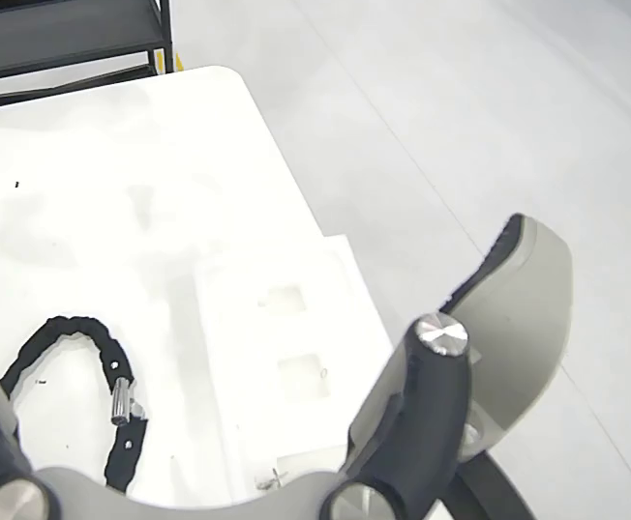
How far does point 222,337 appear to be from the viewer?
519 mm

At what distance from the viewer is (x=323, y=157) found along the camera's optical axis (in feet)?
4.810

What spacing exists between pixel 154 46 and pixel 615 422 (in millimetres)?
1437

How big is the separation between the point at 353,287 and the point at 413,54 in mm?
1515

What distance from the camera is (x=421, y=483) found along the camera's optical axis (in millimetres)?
70

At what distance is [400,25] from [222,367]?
180.8 cm

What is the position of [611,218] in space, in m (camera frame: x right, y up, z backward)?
(0.889, 0.131, -1.570)

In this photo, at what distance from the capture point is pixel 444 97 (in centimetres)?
170.8

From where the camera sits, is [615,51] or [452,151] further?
[615,51]

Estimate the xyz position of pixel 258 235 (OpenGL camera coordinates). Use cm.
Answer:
(-7.7, 3.4, -62.2)

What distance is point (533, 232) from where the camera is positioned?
0.097 metres

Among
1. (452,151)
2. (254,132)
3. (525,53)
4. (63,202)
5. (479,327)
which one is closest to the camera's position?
(479,327)

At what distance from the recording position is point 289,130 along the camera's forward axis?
4.905ft

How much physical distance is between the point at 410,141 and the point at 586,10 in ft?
4.348

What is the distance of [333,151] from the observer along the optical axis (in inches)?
58.49

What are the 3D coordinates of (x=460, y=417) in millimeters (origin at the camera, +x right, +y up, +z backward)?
(21, -23, -77)

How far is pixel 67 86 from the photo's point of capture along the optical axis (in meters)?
1.233

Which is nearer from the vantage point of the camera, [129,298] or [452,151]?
[129,298]

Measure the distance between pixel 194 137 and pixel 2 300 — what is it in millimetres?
358

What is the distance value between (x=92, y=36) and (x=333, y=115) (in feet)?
2.697

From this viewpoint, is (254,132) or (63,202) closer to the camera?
(63,202)

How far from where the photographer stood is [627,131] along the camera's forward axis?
5.887ft

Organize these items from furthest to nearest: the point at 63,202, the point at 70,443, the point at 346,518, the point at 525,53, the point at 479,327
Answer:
the point at 525,53 → the point at 63,202 → the point at 70,443 → the point at 479,327 → the point at 346,518
